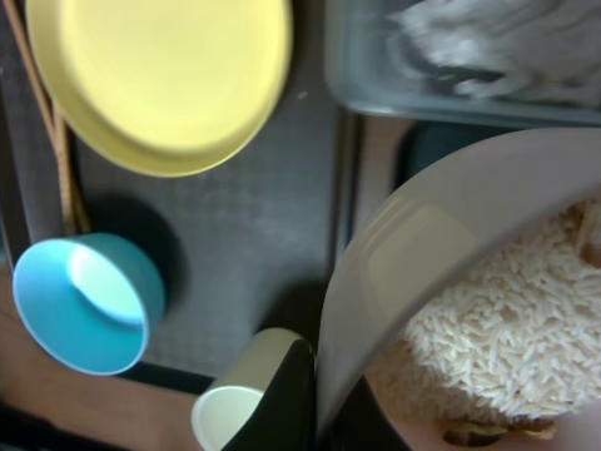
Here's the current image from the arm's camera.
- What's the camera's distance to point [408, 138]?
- 26.2 cm
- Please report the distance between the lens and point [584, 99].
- 21.6 cm
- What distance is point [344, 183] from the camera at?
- 28.3 cm
